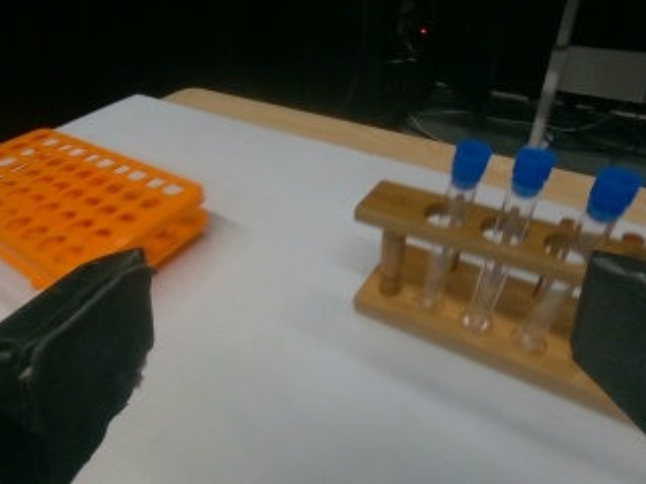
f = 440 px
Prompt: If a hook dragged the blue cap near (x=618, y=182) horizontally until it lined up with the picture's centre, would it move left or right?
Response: Left

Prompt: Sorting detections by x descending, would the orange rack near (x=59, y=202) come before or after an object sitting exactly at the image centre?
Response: After

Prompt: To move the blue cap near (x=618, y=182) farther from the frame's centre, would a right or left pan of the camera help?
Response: Left

